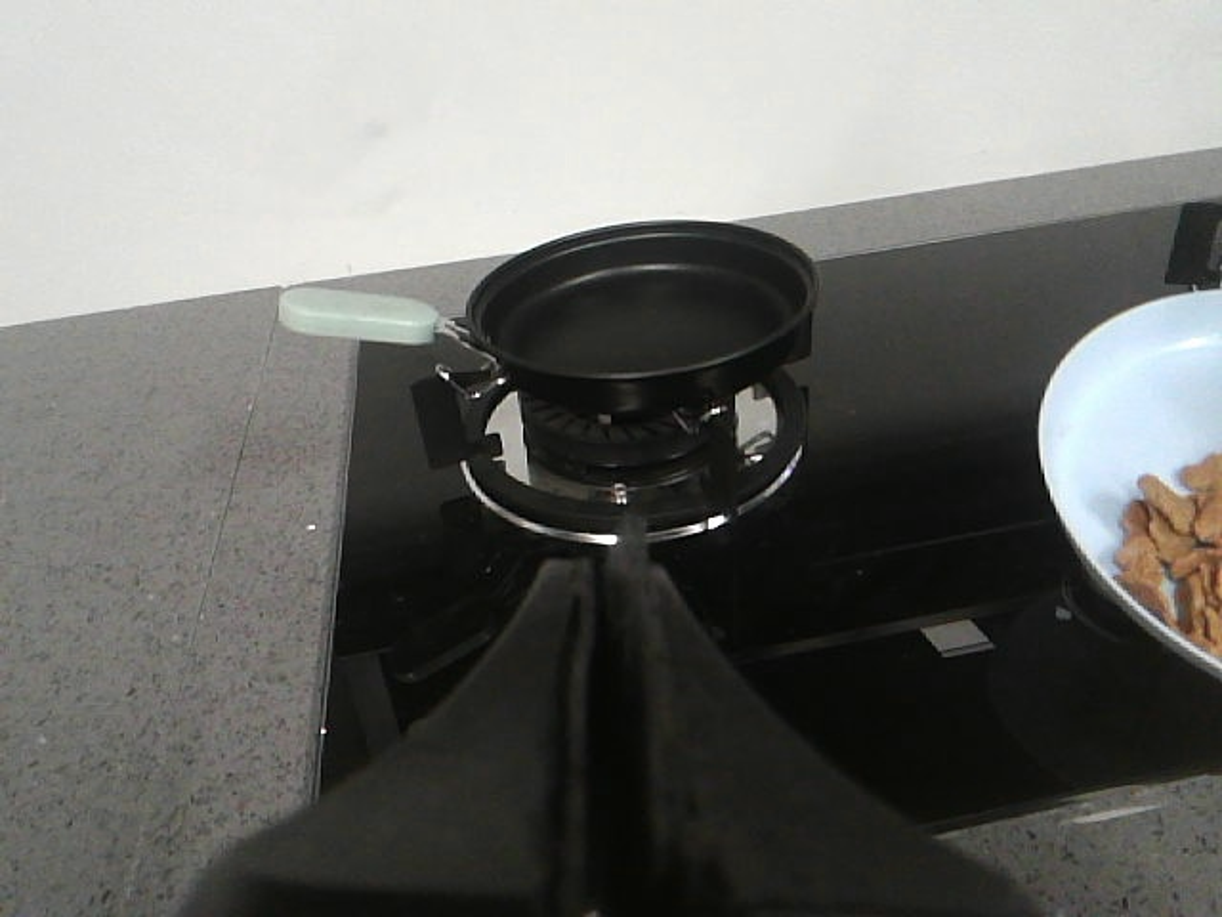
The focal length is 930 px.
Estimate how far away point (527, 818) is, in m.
0.063
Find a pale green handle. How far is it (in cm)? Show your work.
Position in the image: (312, 310)
Edges: (278, 307), (436, 323)
Size in the image = √((436 − 278)² + (323 − 307)²) = 159 px
Actual size ≈ 6.3 cm
Distance from the camera = focal length × actual size ÷ size in the image = 930 × 6.3 ÷ 159 = 36.8 cm
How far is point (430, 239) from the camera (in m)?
0.697
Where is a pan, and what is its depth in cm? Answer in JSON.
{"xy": [634, 319], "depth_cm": 47.4}
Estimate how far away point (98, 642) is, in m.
0.402
